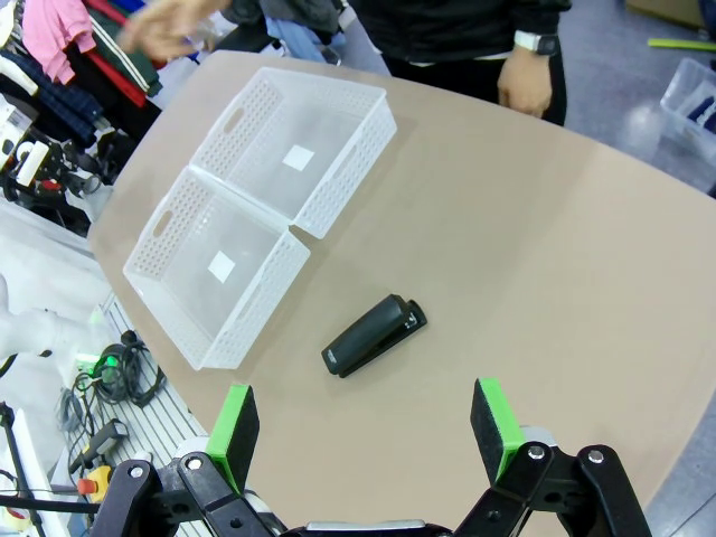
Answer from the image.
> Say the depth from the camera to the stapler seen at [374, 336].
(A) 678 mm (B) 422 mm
(B)
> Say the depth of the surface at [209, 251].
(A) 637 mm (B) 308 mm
(A)
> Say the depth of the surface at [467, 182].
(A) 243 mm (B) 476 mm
(B)
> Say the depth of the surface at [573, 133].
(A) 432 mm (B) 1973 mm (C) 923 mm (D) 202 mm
(A)
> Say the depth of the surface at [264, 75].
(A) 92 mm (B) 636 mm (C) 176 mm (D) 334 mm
(B)
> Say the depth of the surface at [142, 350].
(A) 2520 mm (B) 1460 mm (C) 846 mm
(C)
